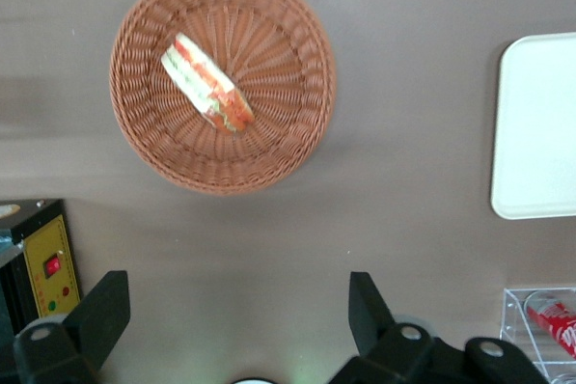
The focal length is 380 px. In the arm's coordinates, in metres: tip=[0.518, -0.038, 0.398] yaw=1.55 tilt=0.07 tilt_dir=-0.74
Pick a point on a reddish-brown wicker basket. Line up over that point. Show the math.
Reddish-brown wicker basket: at (286, 129)
Spot straight below the gripper: (271, 135)
Gap right in the image: about 0.020 m
Gap up in the image: about 0.009 m
Image right, in the arm's axes = (cos(yaw), sin(yaw)) = (cos(1.55), sin(1.55)) = (0.021, 1.000)
Image up, in the arm's axes = (-sin(yaw), cos(yaw)) = (-1.000, 0.021)
Move = gap right * image right + gap up * image up = 0.020 * (0.021, 1.000) + 0.009 * (-1.000, 0.021) = (-0.009, 0.020) m
Goal = tip + move = (0.518, -0.038) + (-0.009, 0.020) = (0.509, -0.018) m
Distance to move = sqrt((-0.009)^2 + 0.020^2) = 0.022 m
Lined up to begin with (within 0.02 m)? 0.022 >= 0.02, so no
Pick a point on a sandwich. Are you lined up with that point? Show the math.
Sandwich: at (208, 96)
Spot straight below the gripper: (271, 135)
Gap right in the image: about -0.066 m
Gap up in the image: about 0.064 m
Image right, in the arm's axes = (cos(yaw), sin(yaw)) = (cos(1.55), sin(1.55)) = (0.021, 1.000)
Image up, in the arm's axes = (-sin(yaw), cos(yaw)) = (-1.000, 0.021)
Move = gap right * image right + gap up * image up = -0.066 * (0.021, 1.000) + 0.064 * (-1.000, 0.021) = (-0.065, -0.065) m
Goal = tip + move = (0.518, -0.038) + (-0.065, -0.065) = (0.453, -0.103) m
Distance to move = sqrt((-0.065)^2 + (-0.065)^2) = 0.092 m
Lined up (within 0.02 m)? 0.092 >= 0.02, so no
